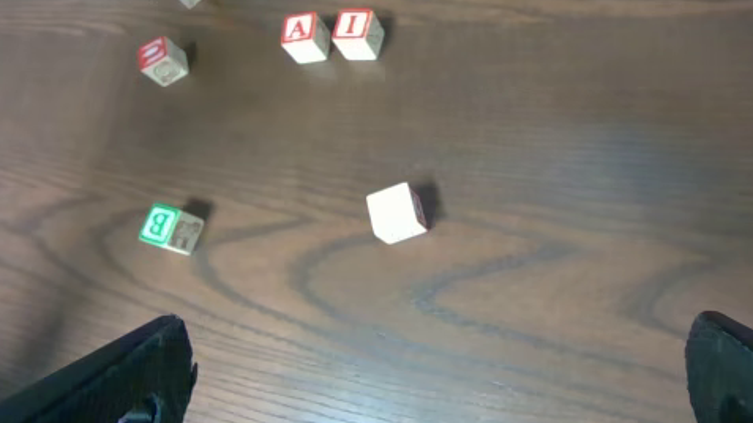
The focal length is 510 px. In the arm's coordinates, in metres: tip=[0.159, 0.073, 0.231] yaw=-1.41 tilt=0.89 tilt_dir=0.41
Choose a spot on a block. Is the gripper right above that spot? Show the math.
Block: pixel (395, 205)
Going straight down, the gripper lands at: (546, 384)
Error right in the picture ≈ -0.089 m
Error up in the picture ≈ 0.112 m
Picture right, in the arm's axes = (cos(yaw), sin(yaw)) = (cos(-1.41), sin(-1.41)) = (0.160, -0.987)
Picture up, in the arm's axes = (-sin(yaw), cos(yaw)) = (0.987, 0.160)
Move = error right · picture right + error up · picture up = -0.089 · (0.160, -0.987) + 0.112 · (0.987, 0.160) = (0.096, 0.106) m
Target = tip + move = (0.159, 0.073) + (0.096, 0.106) = (0.255, 0.179) m
Distance to move = √(0.096² + 0.106²) = 0.143 m
Lined up (within 0.02 m)? 0.143 ≥ 0.02, so no
